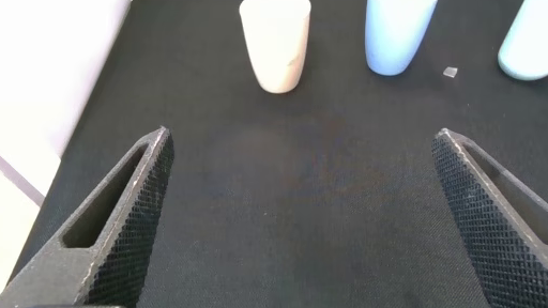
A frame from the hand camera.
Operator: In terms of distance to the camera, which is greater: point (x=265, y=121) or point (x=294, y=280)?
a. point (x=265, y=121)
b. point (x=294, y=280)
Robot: a
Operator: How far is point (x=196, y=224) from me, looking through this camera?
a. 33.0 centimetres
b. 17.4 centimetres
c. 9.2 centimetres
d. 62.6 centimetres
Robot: a
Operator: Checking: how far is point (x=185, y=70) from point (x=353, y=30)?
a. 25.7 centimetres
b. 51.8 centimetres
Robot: a
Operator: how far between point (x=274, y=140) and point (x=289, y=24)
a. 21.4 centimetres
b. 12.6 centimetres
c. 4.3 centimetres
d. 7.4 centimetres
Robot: b
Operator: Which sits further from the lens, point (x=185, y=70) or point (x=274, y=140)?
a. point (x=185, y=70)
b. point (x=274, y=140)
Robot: a
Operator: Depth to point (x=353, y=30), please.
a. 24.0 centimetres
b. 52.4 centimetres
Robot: b
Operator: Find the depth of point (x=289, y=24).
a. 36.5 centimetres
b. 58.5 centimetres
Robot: a
